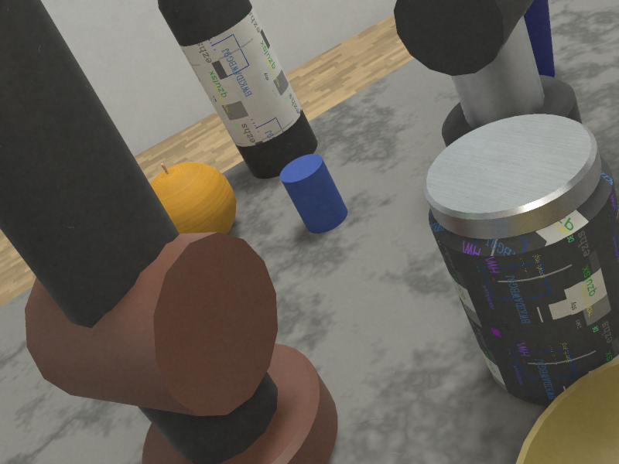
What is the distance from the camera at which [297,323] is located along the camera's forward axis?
501mm

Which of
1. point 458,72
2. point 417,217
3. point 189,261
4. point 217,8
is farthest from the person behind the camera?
point 217,8

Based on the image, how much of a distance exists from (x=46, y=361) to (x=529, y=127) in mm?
265

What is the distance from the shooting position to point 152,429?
0.424 meters

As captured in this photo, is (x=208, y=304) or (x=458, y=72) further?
(x=458, y=72)

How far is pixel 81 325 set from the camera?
1.083ft

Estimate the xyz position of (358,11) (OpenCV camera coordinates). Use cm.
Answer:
(19.9, -89.0, 281.8)

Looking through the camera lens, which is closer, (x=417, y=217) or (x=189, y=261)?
(x=189, y=261)

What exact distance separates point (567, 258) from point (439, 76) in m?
0.449

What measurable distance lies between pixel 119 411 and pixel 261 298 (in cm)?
20.8

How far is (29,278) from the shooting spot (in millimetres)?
2352

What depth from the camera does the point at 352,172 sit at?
0.636m

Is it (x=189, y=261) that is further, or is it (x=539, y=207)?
(x=189, y=261)

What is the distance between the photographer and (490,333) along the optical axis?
0.343 meters

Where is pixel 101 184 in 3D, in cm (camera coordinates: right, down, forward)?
(-8.9, -2.0, 30.0)

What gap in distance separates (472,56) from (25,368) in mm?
451

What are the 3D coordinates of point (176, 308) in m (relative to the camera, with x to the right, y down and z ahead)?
(-0.060, 0.035, 0.313)

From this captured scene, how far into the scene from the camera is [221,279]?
33.8cm

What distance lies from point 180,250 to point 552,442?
188mm

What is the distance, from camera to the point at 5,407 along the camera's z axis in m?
0.573

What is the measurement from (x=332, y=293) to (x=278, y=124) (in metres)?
0.215

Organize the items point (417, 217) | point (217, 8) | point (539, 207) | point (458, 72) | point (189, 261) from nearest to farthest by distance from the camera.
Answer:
point (539, 207), point (189, 261), point (458, 72), point (417, 217), point (217, 8)

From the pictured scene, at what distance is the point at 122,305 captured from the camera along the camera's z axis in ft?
1.037
